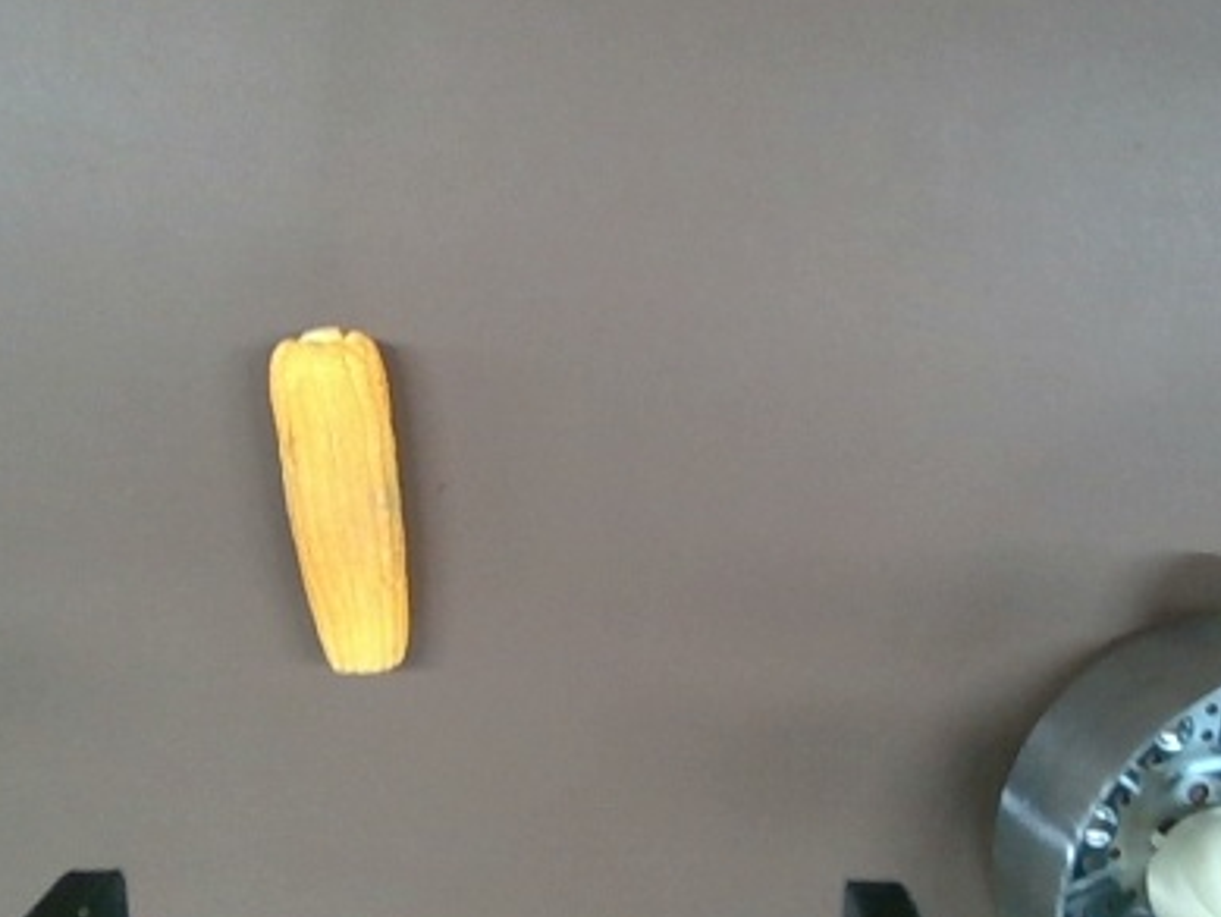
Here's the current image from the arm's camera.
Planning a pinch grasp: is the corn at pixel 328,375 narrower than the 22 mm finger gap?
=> no
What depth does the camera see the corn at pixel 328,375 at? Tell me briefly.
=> The corn at pixel 328,375 has a depth from the camera of 519 mm.
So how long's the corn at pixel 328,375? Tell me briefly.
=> Measured along its longest side, the corn at pixel 328,375 is about 155 mm.
